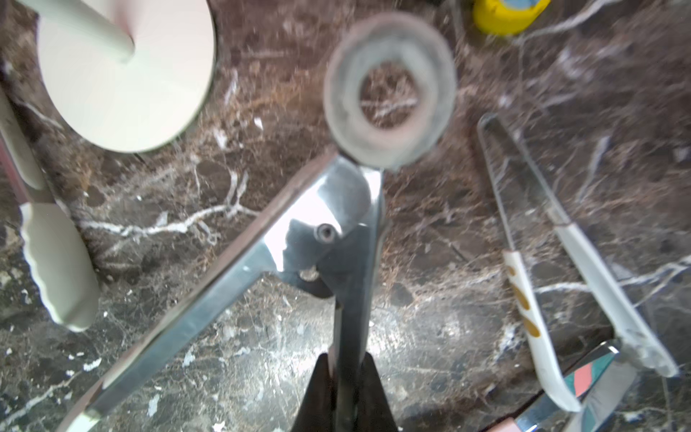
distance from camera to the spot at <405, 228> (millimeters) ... 171
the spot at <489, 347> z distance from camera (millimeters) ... 171
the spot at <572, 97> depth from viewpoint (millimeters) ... 156
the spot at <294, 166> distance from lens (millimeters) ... 176
